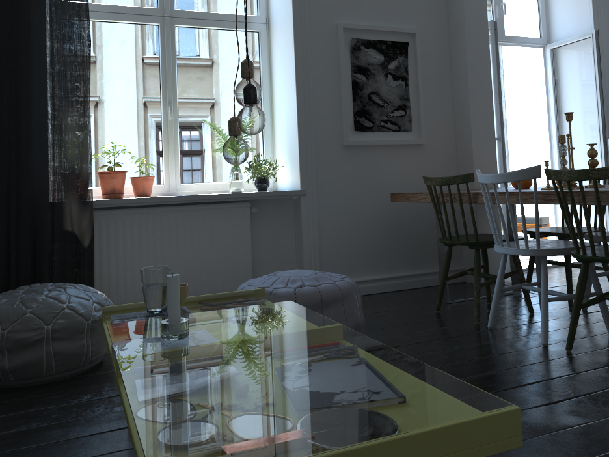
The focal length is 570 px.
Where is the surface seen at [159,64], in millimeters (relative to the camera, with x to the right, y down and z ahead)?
(-1046, -1181, 4034)

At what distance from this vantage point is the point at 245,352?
27.8 feet

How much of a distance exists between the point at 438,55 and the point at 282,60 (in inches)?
49.3

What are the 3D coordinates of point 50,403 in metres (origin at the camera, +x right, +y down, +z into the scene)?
(-0.98, 0.67, 2.32)

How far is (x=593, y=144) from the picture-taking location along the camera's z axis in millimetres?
3110

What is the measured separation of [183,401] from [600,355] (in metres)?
7.61

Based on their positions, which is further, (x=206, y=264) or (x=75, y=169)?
(x=206, y=264)

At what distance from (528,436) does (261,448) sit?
8188mm

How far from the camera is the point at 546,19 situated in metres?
5.37

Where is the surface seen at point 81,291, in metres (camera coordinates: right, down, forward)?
(-1.05, 0.29, 2.77)

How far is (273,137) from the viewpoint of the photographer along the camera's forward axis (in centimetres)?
438

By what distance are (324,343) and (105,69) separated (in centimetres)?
510

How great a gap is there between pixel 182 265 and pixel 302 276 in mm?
1281

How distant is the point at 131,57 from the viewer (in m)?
3.96

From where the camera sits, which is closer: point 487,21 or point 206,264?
point 206,264

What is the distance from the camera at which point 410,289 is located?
432cm

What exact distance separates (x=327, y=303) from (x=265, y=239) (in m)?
1.55

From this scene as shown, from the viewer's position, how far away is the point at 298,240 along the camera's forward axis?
4.03m

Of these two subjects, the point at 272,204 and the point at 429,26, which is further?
the point at 429,26

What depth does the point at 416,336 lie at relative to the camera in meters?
3.01

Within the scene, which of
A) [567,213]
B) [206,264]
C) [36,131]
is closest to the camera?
[567,213]

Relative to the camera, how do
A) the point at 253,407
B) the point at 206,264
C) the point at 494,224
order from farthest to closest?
the point at 253,407
the point at 206,264
the point at 494,224

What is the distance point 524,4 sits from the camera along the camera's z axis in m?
14.2
